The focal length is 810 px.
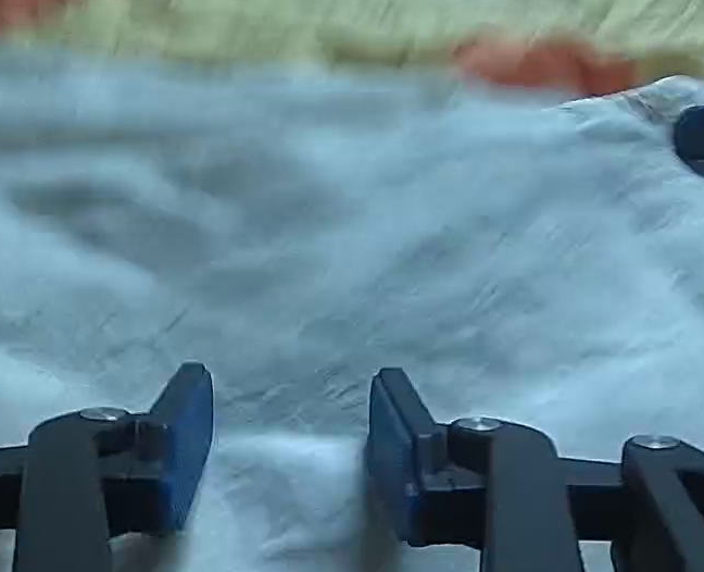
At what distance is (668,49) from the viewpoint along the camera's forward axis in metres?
0.310

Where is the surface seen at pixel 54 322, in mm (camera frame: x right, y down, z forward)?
(-61, 8, 159)

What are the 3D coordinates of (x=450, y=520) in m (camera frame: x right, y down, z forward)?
(0.013, 0.031, 0.102)

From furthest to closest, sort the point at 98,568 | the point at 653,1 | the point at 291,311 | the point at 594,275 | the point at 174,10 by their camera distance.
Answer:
1. the point at 653,1
2. the point at 174,10
3. the point at 594,275
4. the point at 291,311
5. the point at 98,568

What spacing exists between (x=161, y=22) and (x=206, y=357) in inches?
6.29

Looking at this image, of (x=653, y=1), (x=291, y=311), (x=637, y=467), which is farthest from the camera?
(x=653, y=1)

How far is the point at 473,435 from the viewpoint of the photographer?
0.348 feet

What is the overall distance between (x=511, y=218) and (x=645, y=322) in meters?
0.043

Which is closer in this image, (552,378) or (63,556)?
(63,556)

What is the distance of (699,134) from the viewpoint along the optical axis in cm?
23.1

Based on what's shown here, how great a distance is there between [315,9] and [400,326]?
16.5 cm

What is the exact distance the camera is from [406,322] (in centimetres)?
17.8

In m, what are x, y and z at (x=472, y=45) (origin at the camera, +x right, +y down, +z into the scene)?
(0.045, -0.087, 0.286)

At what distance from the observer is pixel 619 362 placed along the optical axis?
18.3 centimetres

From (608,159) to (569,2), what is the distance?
0.144 metres

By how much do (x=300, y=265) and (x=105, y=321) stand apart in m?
0.044

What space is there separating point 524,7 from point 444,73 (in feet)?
0.255

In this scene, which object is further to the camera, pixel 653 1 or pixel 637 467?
pixel 653 1

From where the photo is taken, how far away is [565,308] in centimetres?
19.0

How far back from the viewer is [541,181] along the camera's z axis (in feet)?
0.673

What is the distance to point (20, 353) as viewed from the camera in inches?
6.00

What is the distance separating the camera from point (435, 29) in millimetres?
292

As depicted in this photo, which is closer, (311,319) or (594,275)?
(311,319)
